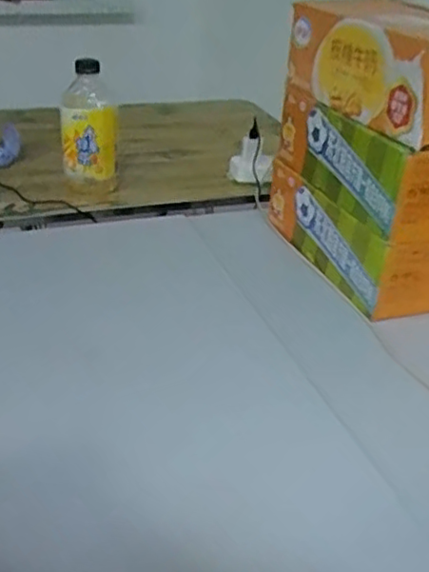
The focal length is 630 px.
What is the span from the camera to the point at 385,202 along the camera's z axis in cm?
72.0

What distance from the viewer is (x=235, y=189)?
120.4cm

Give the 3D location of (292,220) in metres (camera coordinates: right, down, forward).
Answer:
(0.115, -0.097, 0.949)

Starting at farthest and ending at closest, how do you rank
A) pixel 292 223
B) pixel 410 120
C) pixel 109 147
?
pixel 109 147 > pixel 292 223 > pixel 410 120

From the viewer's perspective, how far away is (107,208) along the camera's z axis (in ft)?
3.603

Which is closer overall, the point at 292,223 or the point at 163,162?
the point at 292,223

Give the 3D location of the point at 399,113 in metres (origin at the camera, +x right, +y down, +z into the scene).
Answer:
(0.195, -0.182, 0.687)

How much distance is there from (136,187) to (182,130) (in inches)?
11.80

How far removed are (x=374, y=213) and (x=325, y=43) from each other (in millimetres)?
225

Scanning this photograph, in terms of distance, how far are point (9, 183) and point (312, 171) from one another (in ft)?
1.805

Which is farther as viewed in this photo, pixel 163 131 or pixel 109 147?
pixel 163 131

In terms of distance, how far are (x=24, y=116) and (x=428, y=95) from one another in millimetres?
1254

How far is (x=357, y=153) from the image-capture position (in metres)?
0.762

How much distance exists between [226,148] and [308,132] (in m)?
0.489

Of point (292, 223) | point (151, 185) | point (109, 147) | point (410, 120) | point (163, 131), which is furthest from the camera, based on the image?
point (163, 131)

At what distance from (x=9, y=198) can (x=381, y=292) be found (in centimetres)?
67.9

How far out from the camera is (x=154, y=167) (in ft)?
3.937

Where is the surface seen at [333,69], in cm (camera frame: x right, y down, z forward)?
(14.4, -26.3, 78.7)

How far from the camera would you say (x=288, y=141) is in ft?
3.059

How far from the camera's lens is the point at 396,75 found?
26.68 inches

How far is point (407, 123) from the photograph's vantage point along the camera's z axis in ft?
2.240

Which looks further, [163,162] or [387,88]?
[163,162]

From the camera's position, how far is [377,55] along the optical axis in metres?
0.707
